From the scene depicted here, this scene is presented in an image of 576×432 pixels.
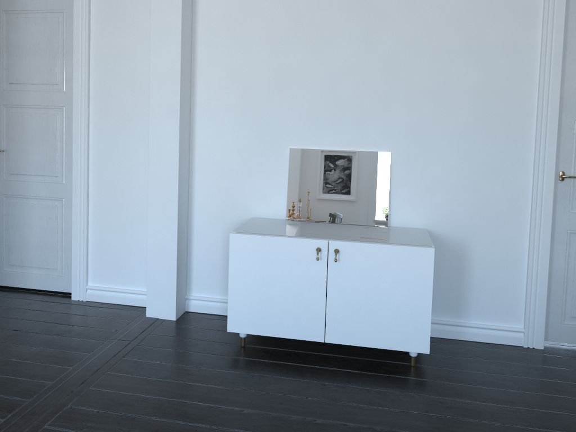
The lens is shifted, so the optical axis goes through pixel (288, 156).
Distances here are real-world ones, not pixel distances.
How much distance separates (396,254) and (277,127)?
1.23 meters

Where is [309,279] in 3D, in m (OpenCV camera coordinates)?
(0.13, 0.73, 2.93)

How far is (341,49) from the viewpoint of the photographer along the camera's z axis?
133 inches

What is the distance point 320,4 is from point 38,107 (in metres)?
2.33

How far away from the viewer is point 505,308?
3.27 m

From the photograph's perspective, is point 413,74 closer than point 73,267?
Yes

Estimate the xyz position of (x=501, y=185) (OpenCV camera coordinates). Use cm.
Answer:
(139, 19, 323)

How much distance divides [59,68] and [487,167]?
3.23 m

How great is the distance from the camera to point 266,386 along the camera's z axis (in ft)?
8.67

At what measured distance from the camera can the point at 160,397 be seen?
2500 mm

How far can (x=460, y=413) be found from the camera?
8.04ft

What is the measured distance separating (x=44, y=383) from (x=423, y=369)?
2.09m

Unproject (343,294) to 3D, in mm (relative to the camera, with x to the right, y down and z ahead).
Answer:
(327, 803, 2894)

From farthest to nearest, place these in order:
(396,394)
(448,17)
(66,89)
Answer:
(66,89) > (448,17) > (396,394)

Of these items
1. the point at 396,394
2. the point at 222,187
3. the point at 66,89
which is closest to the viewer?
the point at 396,394

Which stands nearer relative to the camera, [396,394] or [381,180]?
[396,394]

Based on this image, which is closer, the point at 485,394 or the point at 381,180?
the point at 485,394

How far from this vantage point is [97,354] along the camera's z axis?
2946 mm

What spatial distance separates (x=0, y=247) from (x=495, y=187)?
3.81m

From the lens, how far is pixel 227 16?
138 inches

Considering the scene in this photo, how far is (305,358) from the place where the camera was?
9.79 ft

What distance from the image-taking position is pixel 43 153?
3.90m

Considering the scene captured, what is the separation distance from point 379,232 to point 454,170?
5.32 meters
